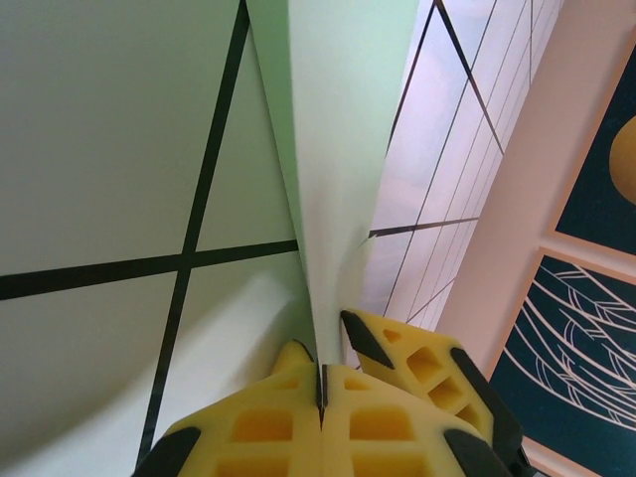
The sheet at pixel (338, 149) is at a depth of 0.13 metres.
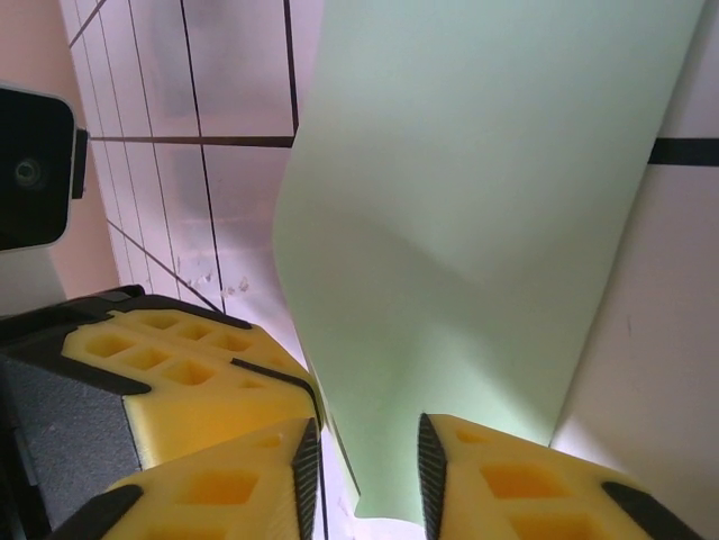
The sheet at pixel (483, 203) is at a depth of 0.10 metres.
